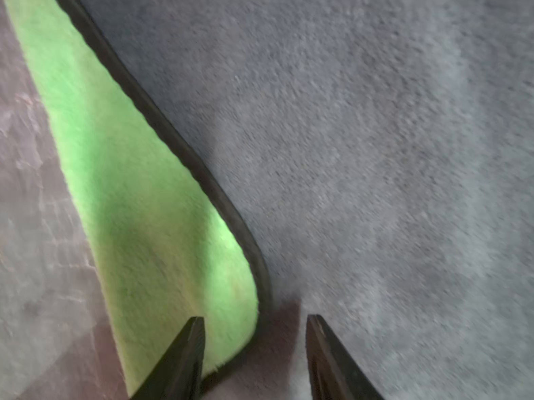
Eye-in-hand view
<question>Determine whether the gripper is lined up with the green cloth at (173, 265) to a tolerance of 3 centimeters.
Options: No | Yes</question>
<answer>No</answer>
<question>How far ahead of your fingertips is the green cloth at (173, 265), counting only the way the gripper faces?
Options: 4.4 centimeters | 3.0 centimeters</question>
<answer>3.0 centimeters</answer>
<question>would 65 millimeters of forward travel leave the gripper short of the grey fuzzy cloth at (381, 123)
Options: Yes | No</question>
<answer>No</answer>
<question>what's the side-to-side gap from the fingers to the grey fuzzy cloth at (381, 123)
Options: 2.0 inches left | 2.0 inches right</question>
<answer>2.0 inches right</answer>
